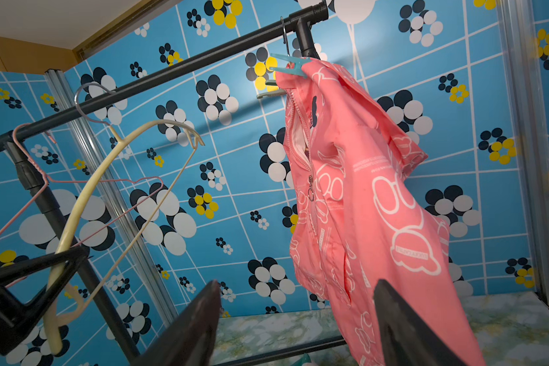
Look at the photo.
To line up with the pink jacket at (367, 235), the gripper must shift right.
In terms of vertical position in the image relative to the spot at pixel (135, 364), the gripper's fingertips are further up.
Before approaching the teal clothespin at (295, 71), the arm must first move 3 mm right and 65 mm up.
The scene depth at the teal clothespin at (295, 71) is 277 mm.
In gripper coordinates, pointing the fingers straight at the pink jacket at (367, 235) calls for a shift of 62 mm right and 42 mm down.
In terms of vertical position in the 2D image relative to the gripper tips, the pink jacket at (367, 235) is further up.
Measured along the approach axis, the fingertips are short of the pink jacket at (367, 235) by 78 mm.
